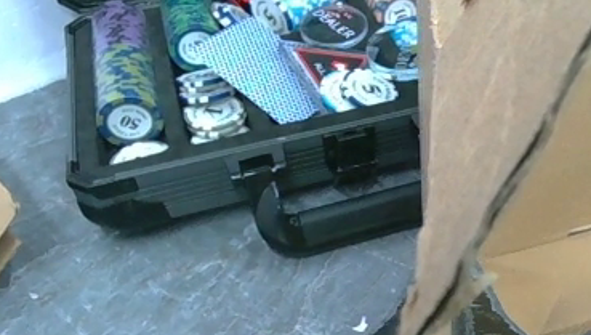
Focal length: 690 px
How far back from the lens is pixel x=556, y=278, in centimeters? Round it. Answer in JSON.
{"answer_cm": 39}
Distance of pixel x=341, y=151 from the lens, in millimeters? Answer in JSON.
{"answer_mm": 445}
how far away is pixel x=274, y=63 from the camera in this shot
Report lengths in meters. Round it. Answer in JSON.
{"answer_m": 0.50}
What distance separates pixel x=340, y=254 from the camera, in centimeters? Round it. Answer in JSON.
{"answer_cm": 45}
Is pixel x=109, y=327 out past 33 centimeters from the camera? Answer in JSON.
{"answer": true}
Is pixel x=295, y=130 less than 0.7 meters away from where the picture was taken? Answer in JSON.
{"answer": true}
